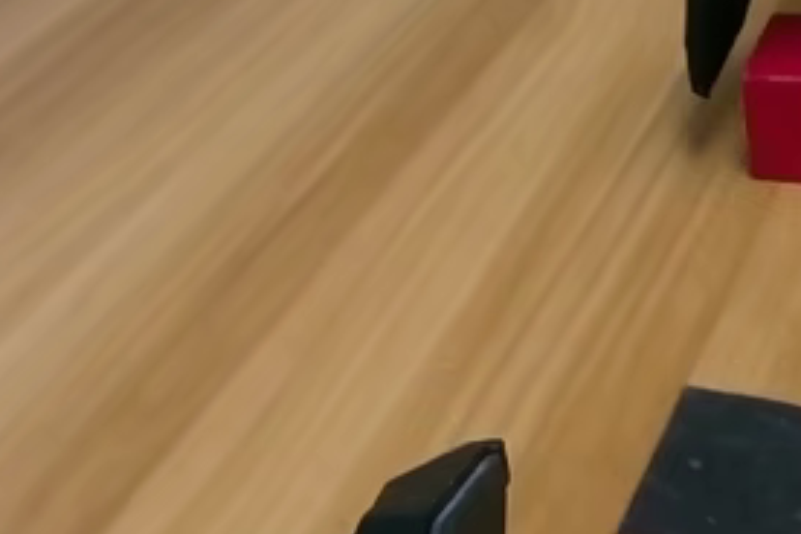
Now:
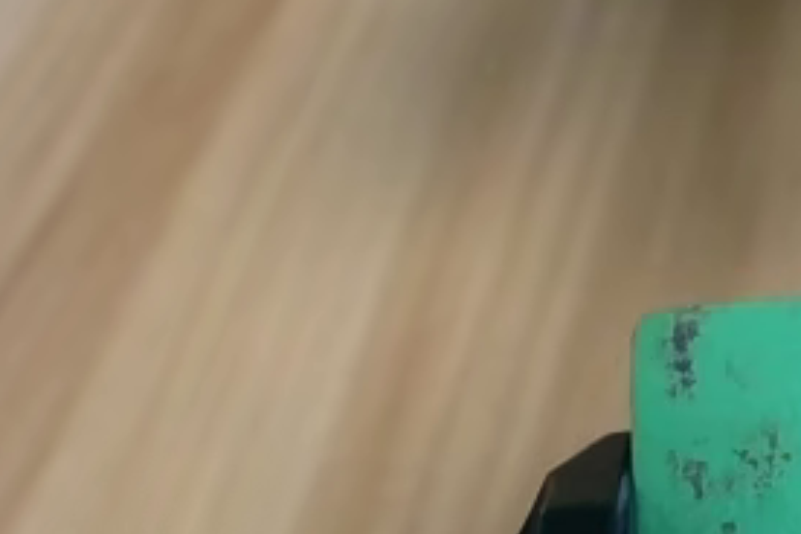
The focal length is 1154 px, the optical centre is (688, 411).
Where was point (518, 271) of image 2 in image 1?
[610, 204]
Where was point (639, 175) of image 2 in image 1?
[703, 154]
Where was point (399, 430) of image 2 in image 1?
[515, 286]
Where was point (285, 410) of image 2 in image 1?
[443, 275]
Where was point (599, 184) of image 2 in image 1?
[674, 159]
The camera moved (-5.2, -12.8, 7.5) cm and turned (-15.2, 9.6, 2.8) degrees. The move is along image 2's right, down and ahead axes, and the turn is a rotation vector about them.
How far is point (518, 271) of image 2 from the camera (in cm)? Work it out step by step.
Match in image 1: (610, 204)
Lens distortion: small
Without the rotation = (610, 204) rotated by (15.2, -9.6, -2.8) degrees = (375, -138)
Parallax in y = -138 − 271 = -409 px
Pixels from centre = -138 − 411 = -549 px
Depth = (focal length × move down − pixels from centre × move ahead) / parallax = (1154 × (-12.8) − (-549) × 7.5) / (-409) = (-14771.2 − (-4117.5)) / (-409) = -10653.7 / (-409) = 26.0 cm
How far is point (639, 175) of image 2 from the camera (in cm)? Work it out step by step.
Match in image 1: (703, 154)
Lens distortion: small
Without the rotation = (703, 154) rotated by (15.2, -9.6, -2.8) degrees = (476, -199)
Parallax in y = -199 − 175 = -374 px
Pixels from centre = -199 − 411 = -610 px
Depth = (focal length × move down − pixels from centre × move ahead) / parallax = (1154 × (-12.8) − (-610) × 7.5) / (-374) = (-14771.2 − (-4575)) / (-374) = -10196.2 / (-374) = 27.3 cm
